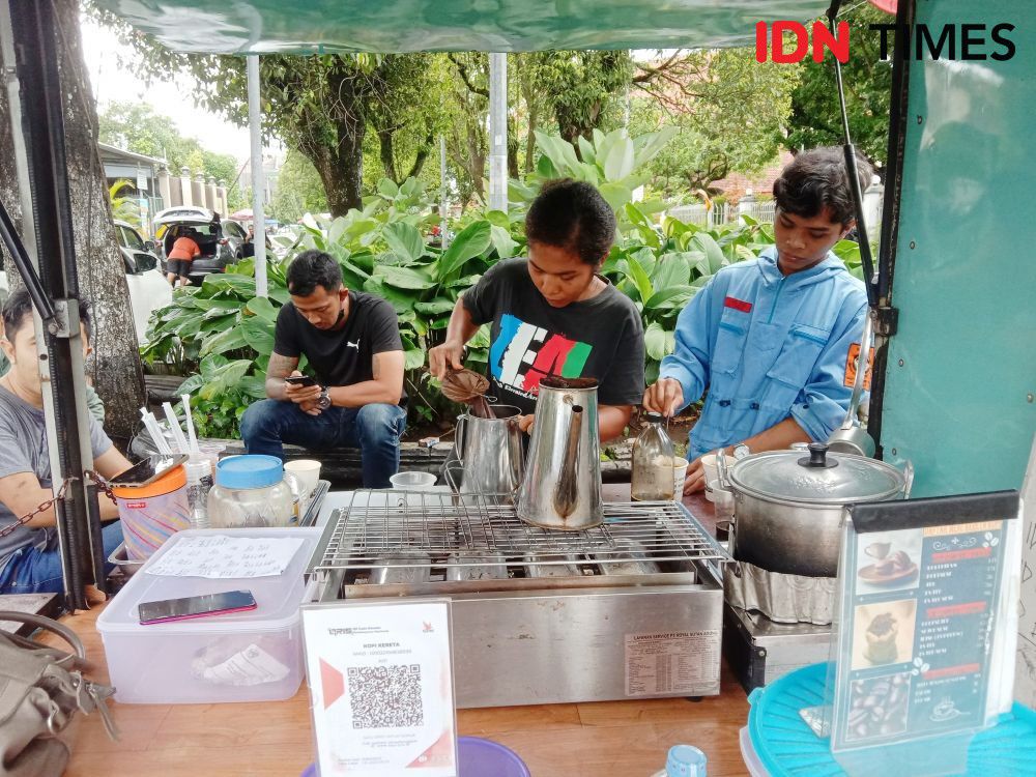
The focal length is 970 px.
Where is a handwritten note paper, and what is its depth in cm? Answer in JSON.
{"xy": [228, 556], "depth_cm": 153.6}
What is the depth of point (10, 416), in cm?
205.8
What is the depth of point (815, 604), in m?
1.337
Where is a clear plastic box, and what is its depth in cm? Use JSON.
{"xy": [209, 640], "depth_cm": 136.9}
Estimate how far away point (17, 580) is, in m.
1.971
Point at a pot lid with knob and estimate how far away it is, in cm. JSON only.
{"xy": [815, 478], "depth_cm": 130.0}
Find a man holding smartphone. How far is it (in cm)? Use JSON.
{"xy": [339, 369], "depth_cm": 364.3}
